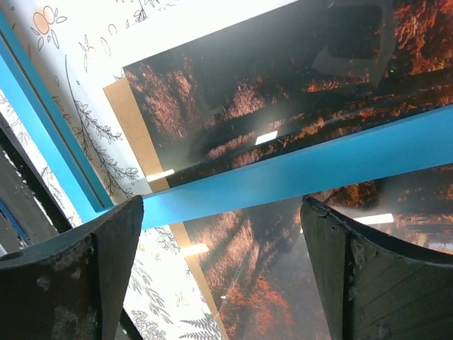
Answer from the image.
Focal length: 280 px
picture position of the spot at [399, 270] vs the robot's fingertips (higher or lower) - Lower.
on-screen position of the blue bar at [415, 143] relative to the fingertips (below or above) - Above.
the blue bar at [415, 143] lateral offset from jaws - 0.080 meters to the right.
